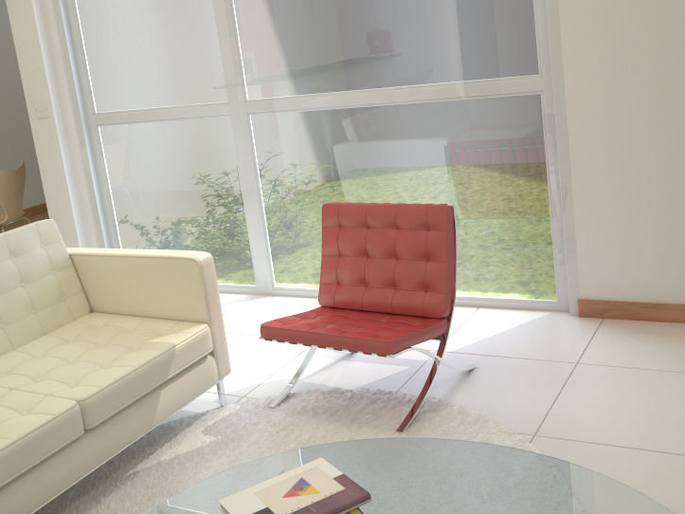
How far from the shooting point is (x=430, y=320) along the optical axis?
377cm

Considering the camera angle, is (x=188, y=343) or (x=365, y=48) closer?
(x=188, y=343)

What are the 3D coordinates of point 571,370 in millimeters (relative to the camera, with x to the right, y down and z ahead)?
(1038, 510, 3861)

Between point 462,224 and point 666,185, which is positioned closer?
point 666,185

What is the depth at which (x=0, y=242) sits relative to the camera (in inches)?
149

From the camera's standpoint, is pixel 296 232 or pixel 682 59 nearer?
pixel 682 59

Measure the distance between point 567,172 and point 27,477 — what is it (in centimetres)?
286

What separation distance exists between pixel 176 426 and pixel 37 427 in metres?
0.94

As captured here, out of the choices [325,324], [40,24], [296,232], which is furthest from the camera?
[40,24]

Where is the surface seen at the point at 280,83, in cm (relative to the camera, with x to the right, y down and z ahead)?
(-37, -104, 500)

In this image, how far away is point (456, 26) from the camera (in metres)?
4.38

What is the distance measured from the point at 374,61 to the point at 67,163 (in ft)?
8.19

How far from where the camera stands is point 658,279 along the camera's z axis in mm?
4218

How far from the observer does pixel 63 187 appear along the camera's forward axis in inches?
233

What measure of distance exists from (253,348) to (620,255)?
1.99 meters

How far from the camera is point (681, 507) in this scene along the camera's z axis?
2785 millimetres

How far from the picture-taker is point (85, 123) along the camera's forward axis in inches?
229

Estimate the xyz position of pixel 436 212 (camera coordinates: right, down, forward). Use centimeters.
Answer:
(42, -20, 376)

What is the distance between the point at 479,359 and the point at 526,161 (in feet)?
3.58

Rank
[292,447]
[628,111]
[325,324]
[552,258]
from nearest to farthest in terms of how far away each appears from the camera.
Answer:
[292,447], [325,324], [628,111], [552,258]

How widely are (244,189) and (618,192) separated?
7.59 feet

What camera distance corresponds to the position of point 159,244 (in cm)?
585

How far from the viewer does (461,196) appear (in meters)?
4.66
